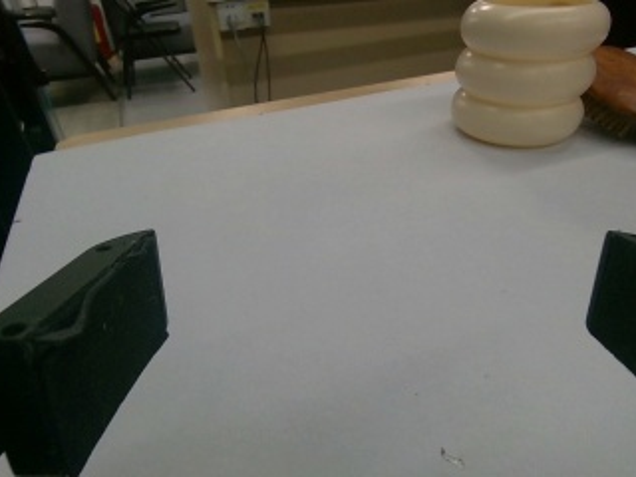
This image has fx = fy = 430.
(1) How far from the camera would you say point column 161, row 368 is, in cm?
Solution: 17.4 cm
(2) Find the depth of point column 617, row 398. I need it in cm.
Solution: 15.2 cm
(3) Compute the norm of the vector from point column 499, row 38 to point column 408, row 408. I need it in cm.
Solution: 25.7 cm
